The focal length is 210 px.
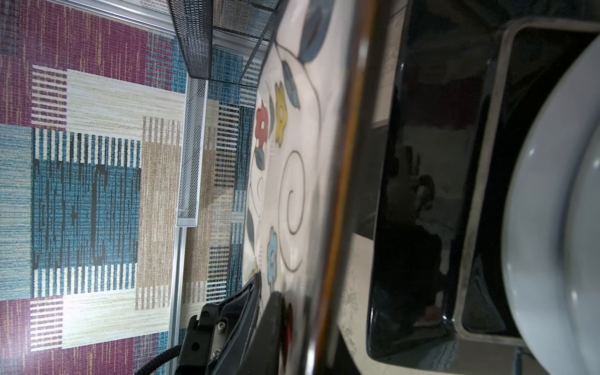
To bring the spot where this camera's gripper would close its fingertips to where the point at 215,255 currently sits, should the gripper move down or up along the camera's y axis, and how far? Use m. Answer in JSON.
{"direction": "down", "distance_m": 0.165}

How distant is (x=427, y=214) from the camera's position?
0.11 meters

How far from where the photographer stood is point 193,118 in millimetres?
582

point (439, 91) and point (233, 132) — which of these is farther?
point (233, 132)

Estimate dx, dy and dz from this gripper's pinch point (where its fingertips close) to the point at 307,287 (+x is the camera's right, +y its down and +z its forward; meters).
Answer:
(0.005, -0.015, -0.017)

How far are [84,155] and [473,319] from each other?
0.78 m

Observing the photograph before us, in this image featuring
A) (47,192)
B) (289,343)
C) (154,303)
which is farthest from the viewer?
(154,303)

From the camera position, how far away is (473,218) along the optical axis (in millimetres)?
100

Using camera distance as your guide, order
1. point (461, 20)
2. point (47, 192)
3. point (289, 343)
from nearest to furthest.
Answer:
point (289, 343)
point (461, 20)
point (47, 192)

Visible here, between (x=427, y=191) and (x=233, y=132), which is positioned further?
(x=233, y=132)

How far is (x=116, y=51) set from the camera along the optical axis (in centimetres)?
54.3

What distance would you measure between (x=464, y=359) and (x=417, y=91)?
5.48 inches

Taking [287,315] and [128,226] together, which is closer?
[287,315]

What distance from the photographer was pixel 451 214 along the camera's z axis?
0.343 ft

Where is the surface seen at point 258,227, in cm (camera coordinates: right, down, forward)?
(-3.1, 3.3, 17.5)

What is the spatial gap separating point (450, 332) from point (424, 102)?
112mm

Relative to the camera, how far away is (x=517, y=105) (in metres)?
0.09

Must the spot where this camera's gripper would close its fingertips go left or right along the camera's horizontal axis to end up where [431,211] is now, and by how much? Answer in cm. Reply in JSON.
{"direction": "right", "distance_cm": 7.0}

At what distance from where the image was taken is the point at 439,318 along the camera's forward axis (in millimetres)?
110

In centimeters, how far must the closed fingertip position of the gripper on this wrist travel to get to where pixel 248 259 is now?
12.1

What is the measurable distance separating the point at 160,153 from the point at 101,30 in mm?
308

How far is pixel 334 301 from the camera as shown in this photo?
66 mm

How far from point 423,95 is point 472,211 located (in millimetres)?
58

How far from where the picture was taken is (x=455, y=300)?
0.11 m

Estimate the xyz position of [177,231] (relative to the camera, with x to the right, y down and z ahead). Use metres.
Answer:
(-0.344, 0.126, 0.609)

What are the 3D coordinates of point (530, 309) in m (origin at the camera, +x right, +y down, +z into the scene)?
(0.104, 0.052, 0.094)

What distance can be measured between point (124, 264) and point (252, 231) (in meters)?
0.62
